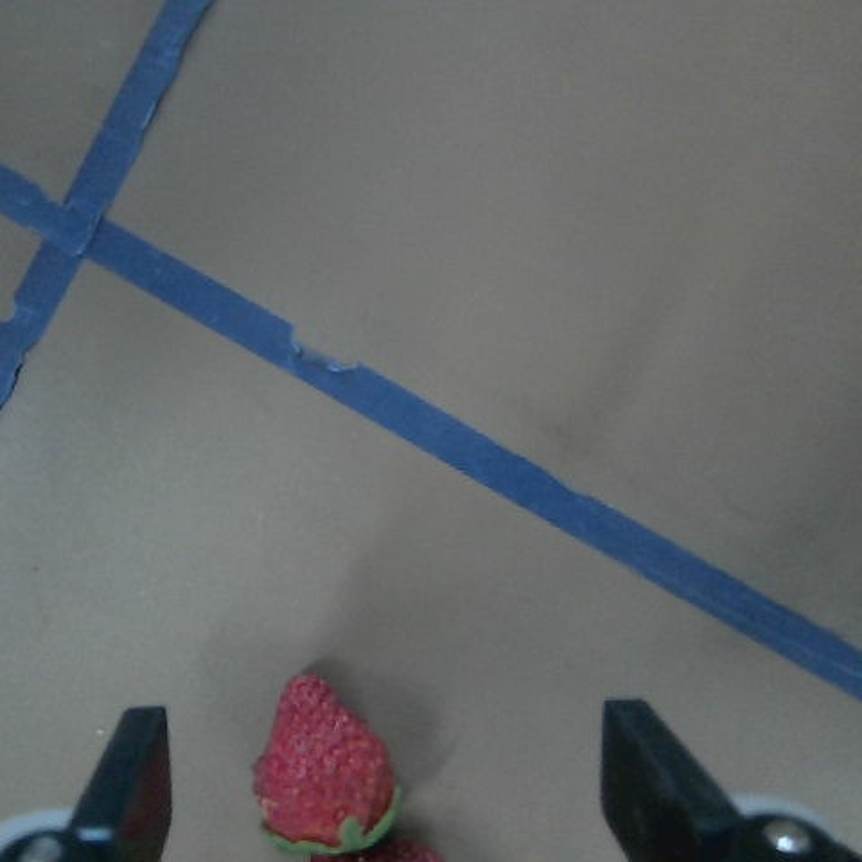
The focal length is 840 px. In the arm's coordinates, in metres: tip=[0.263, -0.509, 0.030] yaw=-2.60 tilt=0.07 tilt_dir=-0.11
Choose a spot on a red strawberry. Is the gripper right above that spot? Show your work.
Red strawberry: pixel (325, 789)
Spot straight below the gripper: (381, 670)
Offset right in the picture ≈ -0.012 m
Offset up in the picture ≈ -0.016 m
Picture right, in the arm's axes = (cos(yaw), sin(yaw)) = (cos(-2.60), sin(-2.60)) = (-0.857, -0.516)
Picture up, in the arm's axes = (-sin(yaw), cos(yaw)) = (0.516, -0.857)
Move = offset right × picture right + offset up × picture up = -0.012 × (-0.857, -0.516) + (-0.016) × (0.516, -0.857) = (0.002, 0.020) m
Target = tip + move = (0.263, -0.509) + (0.002, 0.020) = (0.265, -0.489) m
Distance to move = √(0.002² + 0.020²) = 0.02010 m
Lined up (within 0.02 m)? 0.02010 ≥ 0.02, so no
